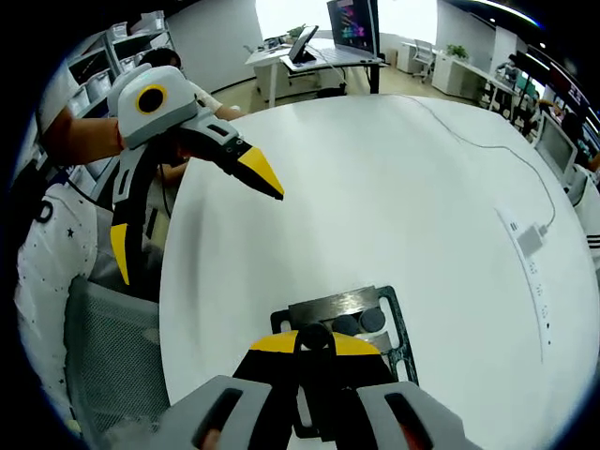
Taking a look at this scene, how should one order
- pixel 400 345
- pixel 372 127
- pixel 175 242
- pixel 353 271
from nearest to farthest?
1. pixel 400 345
2. pixel 353 271
3. pixel 175 242
4. pixel 372 127

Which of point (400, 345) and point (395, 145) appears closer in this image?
point (400, 345)

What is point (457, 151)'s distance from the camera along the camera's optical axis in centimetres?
30.3

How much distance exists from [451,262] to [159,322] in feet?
1.342

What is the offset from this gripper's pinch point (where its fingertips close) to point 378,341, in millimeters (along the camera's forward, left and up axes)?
(14, -53, -23)

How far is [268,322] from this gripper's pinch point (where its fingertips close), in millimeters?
96

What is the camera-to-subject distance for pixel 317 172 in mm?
302

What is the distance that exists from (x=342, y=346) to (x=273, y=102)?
2.049m

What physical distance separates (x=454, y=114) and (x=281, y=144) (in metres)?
0.518

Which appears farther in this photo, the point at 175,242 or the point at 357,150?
the point at 357,150

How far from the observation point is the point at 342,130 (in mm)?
354

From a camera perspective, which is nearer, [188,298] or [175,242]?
[188,298]

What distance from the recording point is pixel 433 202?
251 mm

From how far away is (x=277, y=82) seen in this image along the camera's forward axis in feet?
6.939

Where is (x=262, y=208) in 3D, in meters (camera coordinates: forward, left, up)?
(0.280, 0.066, 0.042)

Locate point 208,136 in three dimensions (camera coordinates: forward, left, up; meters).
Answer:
(0.142, 0.087, 0.088)

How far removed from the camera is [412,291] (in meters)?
0.199

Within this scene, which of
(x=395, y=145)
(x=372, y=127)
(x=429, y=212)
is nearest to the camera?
(x=429, y=212)

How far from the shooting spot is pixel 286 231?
25.6cm

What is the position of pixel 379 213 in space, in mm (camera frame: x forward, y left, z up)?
(252, -94, 33)

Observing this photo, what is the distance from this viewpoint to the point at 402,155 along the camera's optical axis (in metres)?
0.304

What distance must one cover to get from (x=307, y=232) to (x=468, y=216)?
249mm

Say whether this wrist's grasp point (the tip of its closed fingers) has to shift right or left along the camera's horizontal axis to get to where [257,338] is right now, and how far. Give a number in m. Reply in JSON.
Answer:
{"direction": "left", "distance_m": 0.060}

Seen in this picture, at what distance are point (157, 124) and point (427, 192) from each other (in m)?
0.350

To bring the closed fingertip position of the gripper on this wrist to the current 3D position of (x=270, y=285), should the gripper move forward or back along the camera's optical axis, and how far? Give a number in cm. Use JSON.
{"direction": "forward", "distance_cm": 9.8}

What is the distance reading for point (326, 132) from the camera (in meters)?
0.355

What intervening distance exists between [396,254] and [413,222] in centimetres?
5.6
